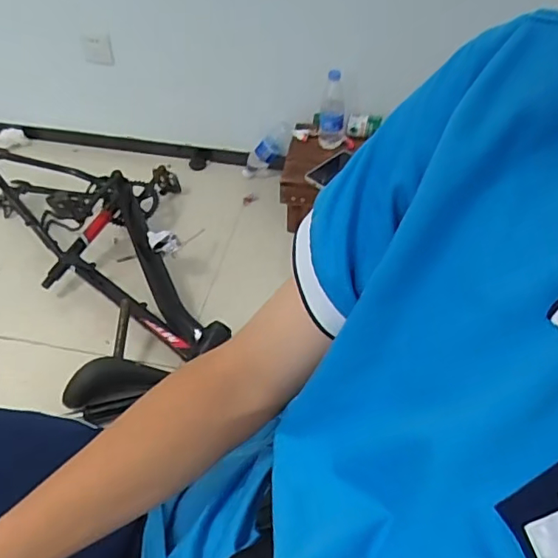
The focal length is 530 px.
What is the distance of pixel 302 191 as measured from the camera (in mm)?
1414

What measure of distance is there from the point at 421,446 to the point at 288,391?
0.456ft

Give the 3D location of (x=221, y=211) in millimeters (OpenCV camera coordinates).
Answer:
(-175, -207, 1640)

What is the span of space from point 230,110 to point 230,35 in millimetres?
324

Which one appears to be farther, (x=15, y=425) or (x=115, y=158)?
(x=115, y=158)

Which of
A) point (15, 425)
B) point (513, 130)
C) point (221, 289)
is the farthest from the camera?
point (221, 289)

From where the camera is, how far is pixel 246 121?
1.68 metres

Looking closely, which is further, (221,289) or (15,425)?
(221,289)

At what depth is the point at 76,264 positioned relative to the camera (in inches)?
50.83

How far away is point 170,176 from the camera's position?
1.57 m

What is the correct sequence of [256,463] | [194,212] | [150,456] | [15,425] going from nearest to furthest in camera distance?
1. [150,456]
2. [256,463]
3. [15,425]
4. [194,212]

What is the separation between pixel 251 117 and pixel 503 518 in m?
1.57

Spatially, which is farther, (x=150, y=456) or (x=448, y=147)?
(x=150, y=456)

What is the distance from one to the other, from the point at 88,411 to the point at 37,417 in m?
0.51

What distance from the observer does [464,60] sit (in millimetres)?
264

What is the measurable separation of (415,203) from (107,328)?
115.7 cm

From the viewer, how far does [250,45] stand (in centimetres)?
136.8

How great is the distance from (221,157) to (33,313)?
777 millimetres

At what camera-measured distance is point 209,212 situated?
1623mm

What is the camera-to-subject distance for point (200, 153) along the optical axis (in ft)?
5.75

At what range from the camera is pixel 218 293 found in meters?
1.29

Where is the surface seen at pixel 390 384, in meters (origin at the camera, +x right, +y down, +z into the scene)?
(0.061, 0.058, 0.294)

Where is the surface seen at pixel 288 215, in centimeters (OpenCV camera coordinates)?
(2.9, -18.1, 153.3)
